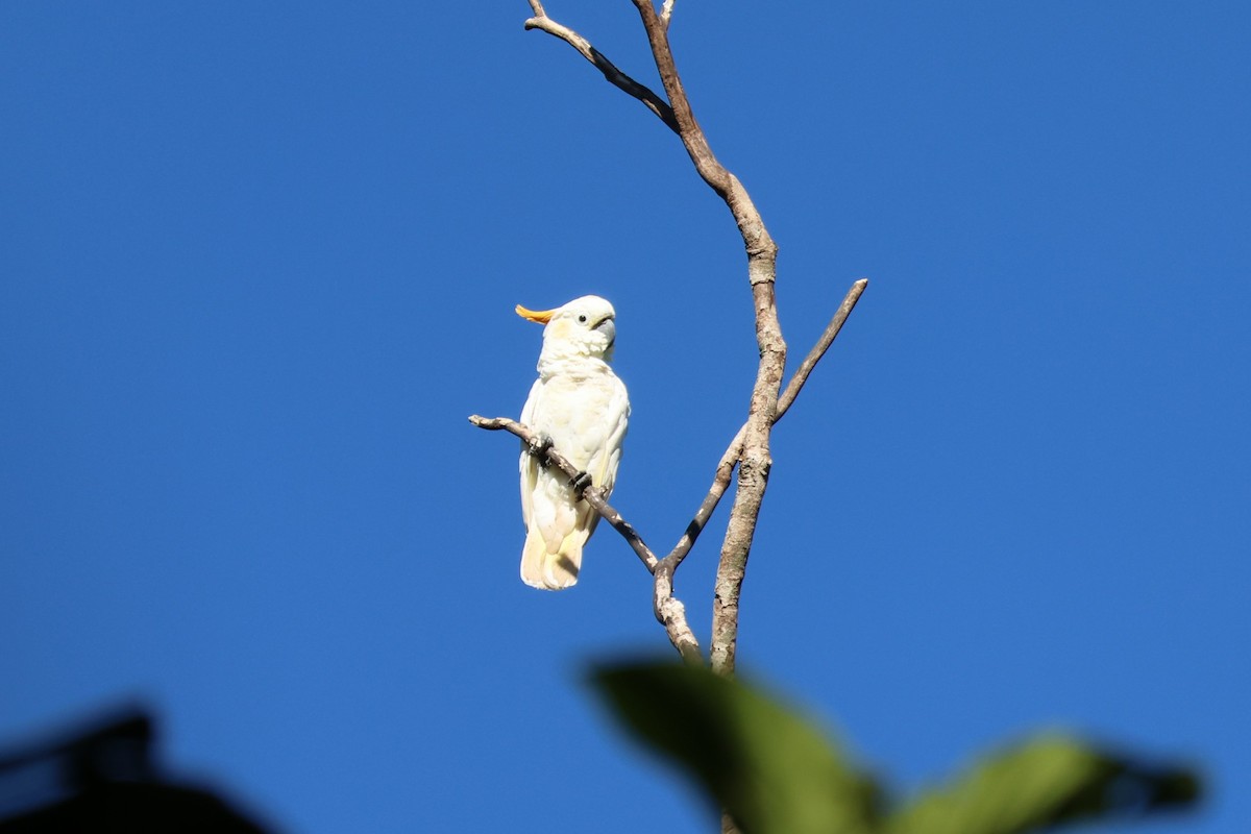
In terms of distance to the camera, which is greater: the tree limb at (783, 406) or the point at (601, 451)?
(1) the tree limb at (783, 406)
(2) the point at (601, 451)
2
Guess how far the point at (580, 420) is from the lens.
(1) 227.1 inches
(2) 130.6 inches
2
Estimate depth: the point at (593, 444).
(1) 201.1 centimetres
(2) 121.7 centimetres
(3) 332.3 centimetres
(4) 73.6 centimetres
3
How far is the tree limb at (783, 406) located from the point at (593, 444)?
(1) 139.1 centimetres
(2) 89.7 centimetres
2
